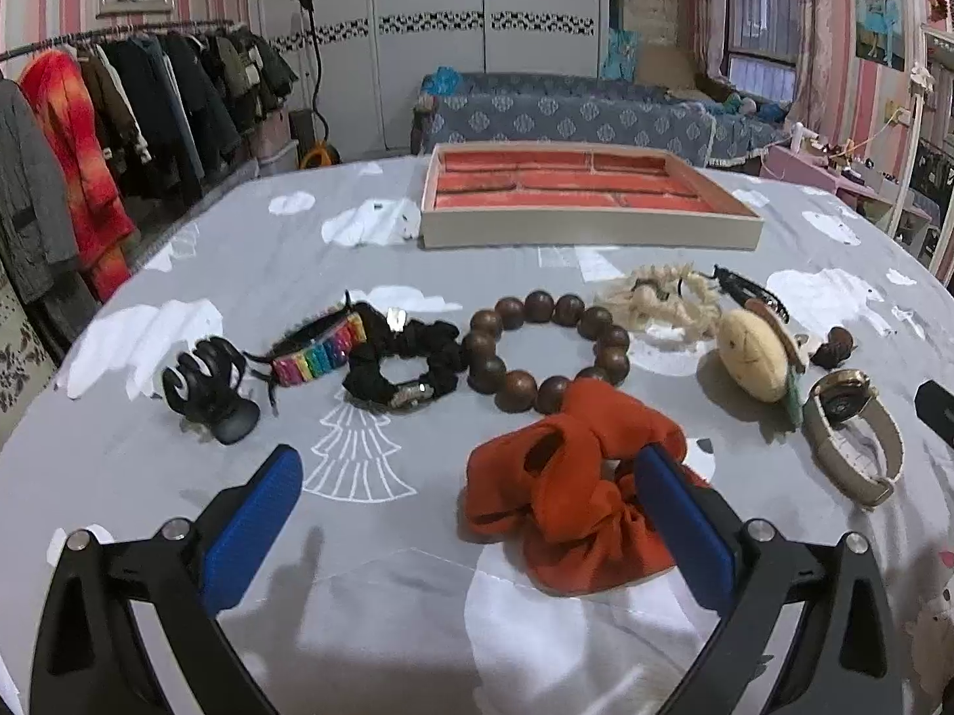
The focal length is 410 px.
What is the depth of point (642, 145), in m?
1.539
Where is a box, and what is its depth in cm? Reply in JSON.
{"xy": [488, 193], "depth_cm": 43.5}
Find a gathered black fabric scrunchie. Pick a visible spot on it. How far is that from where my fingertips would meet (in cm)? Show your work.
Where the fingertips would meet: at (465, 431), depth ~ 13.1 cm
Gathered black fabric scrunchie: at (433, 341), depth ~ 22.3 cm
Forward = object depth - fingertip depth = 22.3 - 13.1 = 9.2 cm
Right of the fingertips ~ -1.8 cm
Down from the fingertips ~ -2.6 cm
Straight-line distance = sqrt(forward**2 + right**2 + down**2) = sqrt(9.2**2 + (-1.8)**2 + (-2.6)**2) = 9.7 cm
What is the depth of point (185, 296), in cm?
29.2
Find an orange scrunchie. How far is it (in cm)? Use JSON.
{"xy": [535, 480], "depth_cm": 11.9}
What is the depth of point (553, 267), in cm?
30.8
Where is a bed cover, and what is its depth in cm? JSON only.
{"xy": [382, 628], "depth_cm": 11.6}
